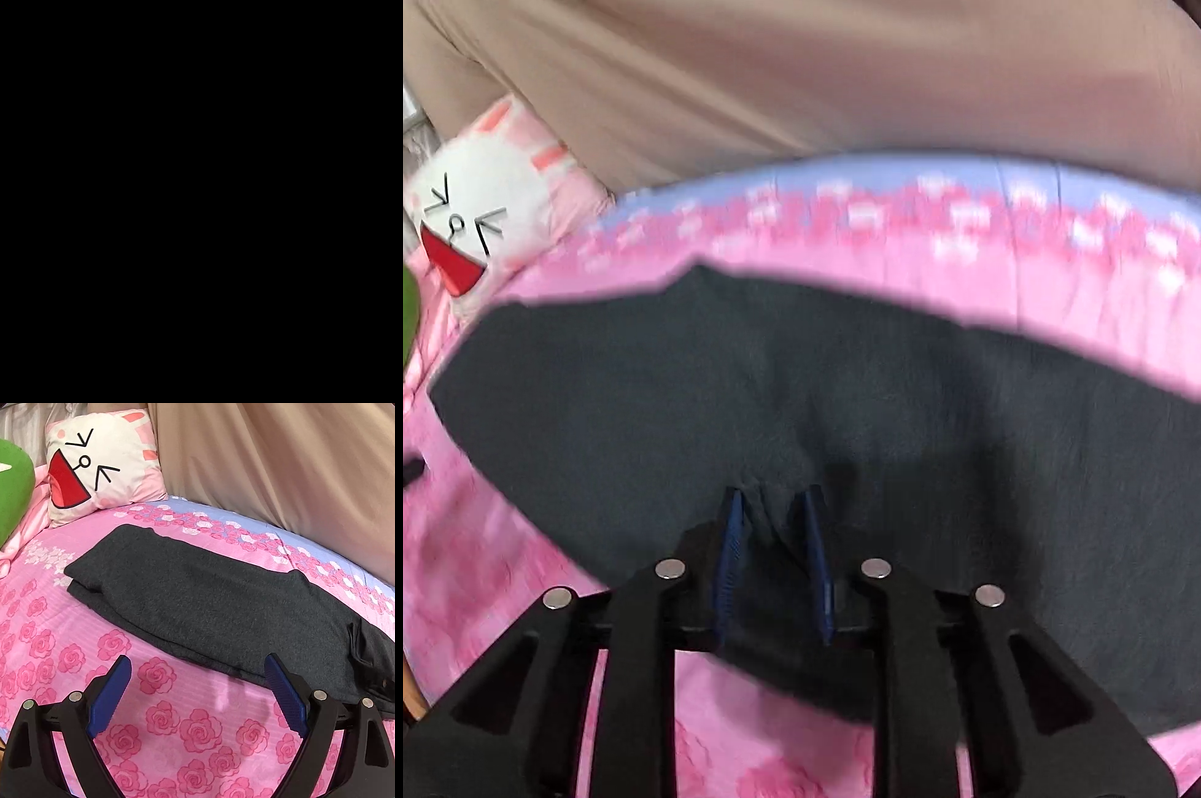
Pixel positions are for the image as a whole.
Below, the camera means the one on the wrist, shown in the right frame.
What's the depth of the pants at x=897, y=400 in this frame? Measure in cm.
16.7cm
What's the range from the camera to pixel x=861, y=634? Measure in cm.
6.6cm
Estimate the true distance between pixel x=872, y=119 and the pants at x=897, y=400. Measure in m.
0.339m
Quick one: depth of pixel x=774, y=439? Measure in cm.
17.0cm
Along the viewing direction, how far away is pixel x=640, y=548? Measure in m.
0.150m
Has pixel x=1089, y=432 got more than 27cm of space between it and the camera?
nope
